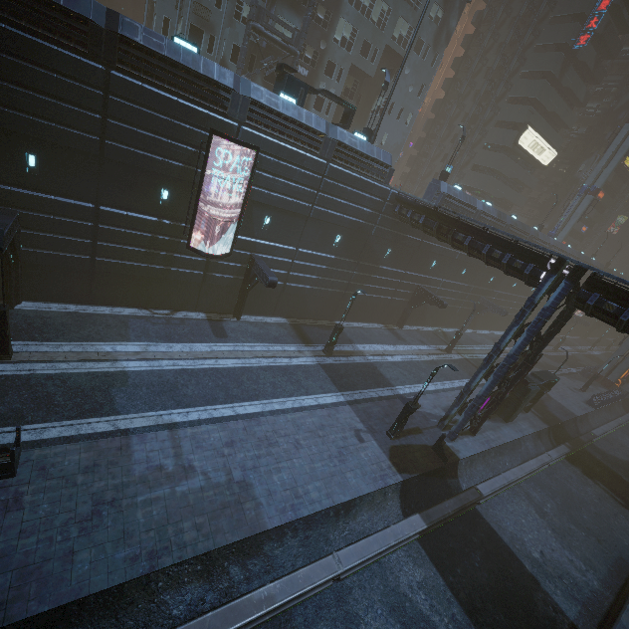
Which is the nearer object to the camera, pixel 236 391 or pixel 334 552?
pixel 334 552

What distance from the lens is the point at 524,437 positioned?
23839 millimetres

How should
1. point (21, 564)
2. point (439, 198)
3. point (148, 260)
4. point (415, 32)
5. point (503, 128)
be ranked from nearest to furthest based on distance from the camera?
point (21, 564)
point (148, 260)
point (415, 32)
point (439, 198)
point (503, 128)

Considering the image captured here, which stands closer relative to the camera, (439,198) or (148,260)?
(148,260)

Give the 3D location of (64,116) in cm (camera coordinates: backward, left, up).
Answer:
(-1376, 1084, 855)

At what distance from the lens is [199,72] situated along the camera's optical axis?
15379 mm

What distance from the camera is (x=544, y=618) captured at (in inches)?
530

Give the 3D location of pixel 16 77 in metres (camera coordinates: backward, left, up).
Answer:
(-12.54, 11.76, 9.37)

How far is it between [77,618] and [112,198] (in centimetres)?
1656

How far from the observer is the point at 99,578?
876 cm

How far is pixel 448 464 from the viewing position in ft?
59.2

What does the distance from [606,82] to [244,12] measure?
61.6m

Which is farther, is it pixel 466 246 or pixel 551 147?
pixel 551 147

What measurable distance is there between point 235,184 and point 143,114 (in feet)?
17.3

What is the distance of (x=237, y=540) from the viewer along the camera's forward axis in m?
10.8

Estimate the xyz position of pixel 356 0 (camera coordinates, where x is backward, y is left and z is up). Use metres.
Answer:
(-28.68, -3.82, 28.36)

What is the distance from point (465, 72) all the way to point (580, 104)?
17143 millimetres

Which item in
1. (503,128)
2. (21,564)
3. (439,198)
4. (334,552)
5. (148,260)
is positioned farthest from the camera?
(503,128)

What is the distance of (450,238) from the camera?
20610 mm

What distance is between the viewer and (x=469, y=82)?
160 feet

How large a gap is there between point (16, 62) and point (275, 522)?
20.2 metres

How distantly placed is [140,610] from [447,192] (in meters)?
31.2

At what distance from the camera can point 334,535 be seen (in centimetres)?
1301
